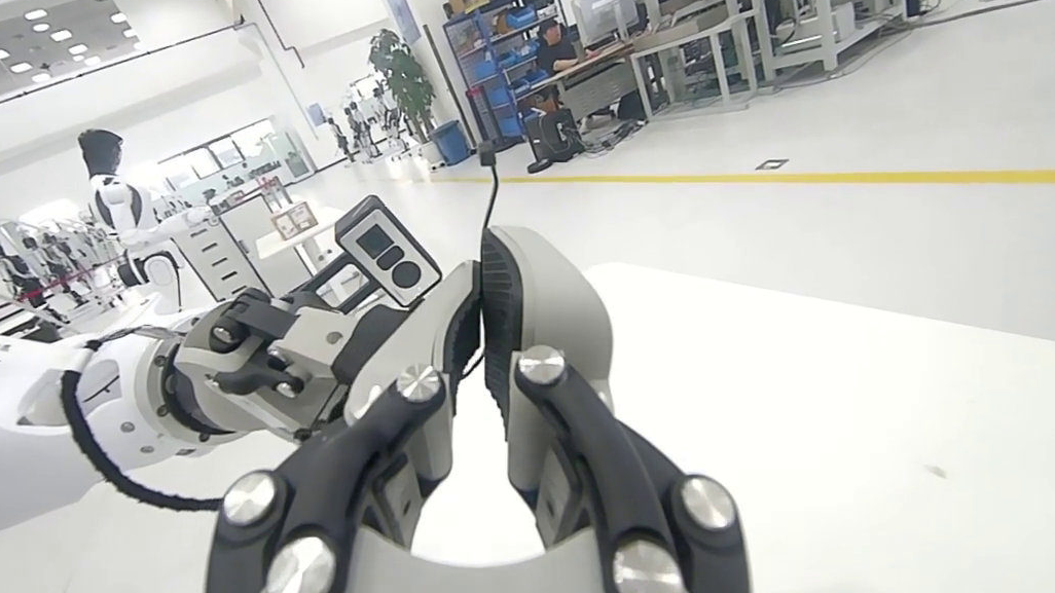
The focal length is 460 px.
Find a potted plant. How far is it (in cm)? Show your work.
Location: (394, 61)
Opposite edges: (377, 34), (433, 128)
Apparent size = √((433 − 377)² + (128 − 34)²) = 109 px
Physical size ≈ 123.0 cm
Depth = focal length × physical size / apparent size = 460 × 123.0 / 109 = 519.1 cm
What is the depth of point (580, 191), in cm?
324.1
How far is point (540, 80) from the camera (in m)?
4.375
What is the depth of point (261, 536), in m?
0.067
